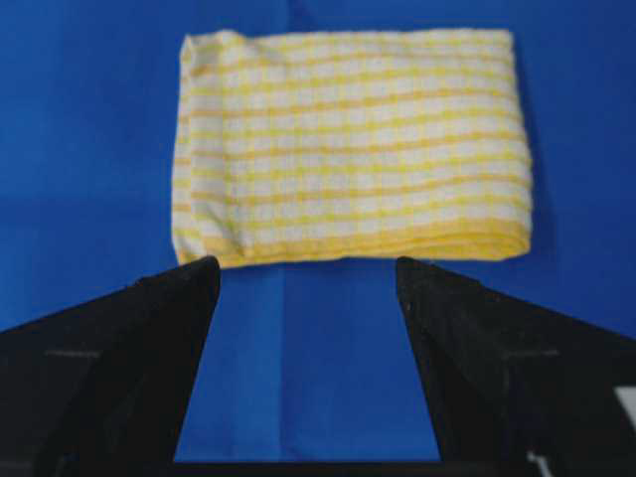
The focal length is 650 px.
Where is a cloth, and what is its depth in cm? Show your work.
Pixel: (376, 143)
Endpoints: (175, 149), (527, 146)
Size in pixels = sqrt((527 - 175)^2 + (149 - 146)^2) = 352 px
Real size: about 18.8 cm
Depth = focal length * real size / size in pixels = 650 * 18.8 / 352 = 34.7 cm
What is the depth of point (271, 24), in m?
0.40
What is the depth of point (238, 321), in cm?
32.7
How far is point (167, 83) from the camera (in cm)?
38.4
